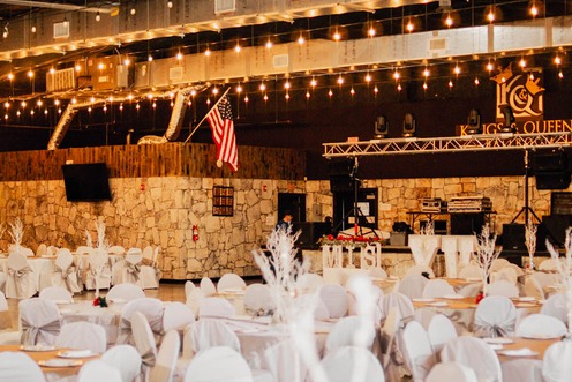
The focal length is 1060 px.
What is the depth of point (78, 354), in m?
6.561
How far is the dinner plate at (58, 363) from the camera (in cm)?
622.7
